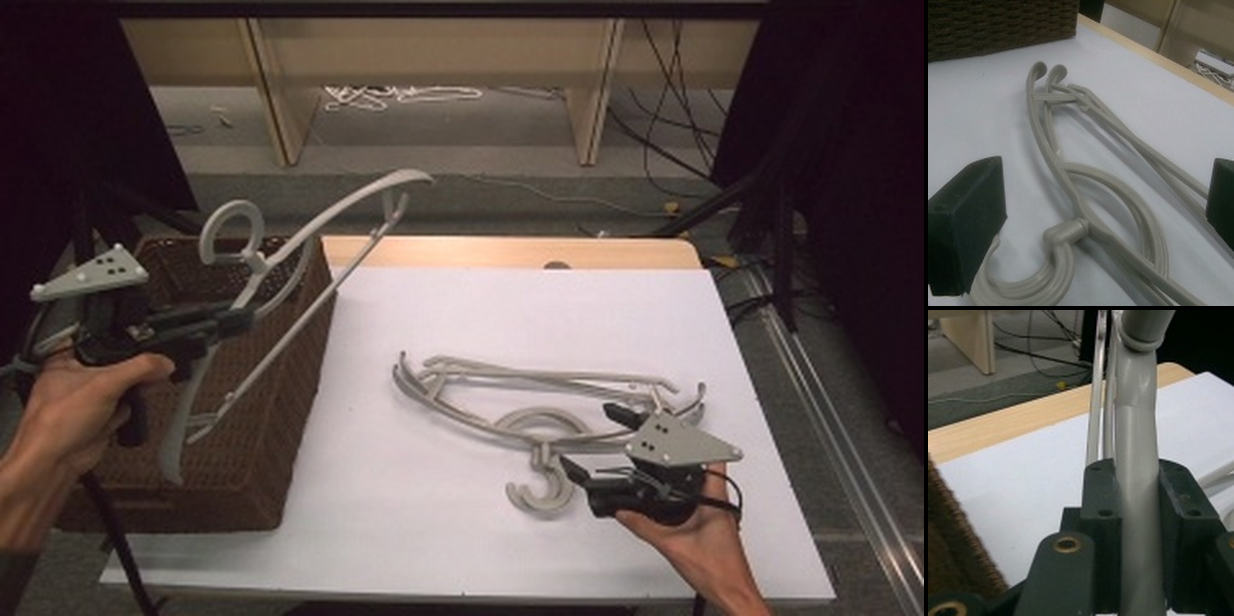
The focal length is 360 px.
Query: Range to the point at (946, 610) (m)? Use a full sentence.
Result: From the viewpoint of this photo, the point at (946, 610) is 0.060 m away.
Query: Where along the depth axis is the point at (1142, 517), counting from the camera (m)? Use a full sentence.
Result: The point at (1142, 517) appears at a camera distance of 0.091 m.
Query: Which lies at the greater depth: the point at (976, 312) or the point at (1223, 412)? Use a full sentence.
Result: Comparing the point at (1223, 412) and the point at (976, 312), the more distant object is the point at (976, 312).
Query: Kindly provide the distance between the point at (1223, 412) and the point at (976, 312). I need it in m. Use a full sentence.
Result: As the crow flies, the point at (1223, 412) to the point at (976, 312) is 1.389 m.
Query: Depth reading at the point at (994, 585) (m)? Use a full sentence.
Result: Looking through the camera, the point at (994, 585) is about 0.239 m away.
